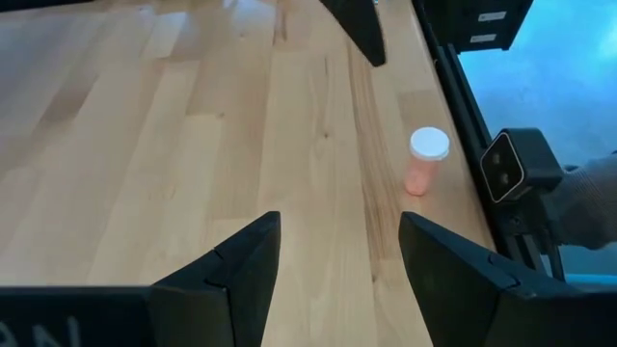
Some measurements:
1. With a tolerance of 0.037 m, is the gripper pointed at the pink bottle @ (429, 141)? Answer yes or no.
no
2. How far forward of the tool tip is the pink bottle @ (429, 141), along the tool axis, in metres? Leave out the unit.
0.121
